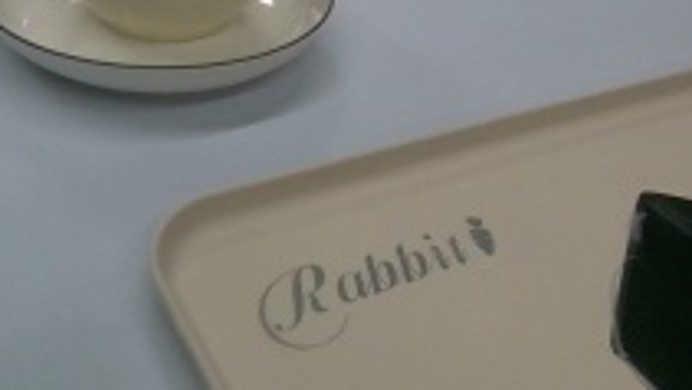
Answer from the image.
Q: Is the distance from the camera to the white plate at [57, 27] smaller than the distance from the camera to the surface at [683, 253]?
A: nope
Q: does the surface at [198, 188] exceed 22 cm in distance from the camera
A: yep
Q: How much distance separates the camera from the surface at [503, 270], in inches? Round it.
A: 11 in
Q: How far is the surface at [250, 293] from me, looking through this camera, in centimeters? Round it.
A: 24 cm
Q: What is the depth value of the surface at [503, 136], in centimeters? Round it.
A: 33 cm
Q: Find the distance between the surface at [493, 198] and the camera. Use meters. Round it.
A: 0.31 m
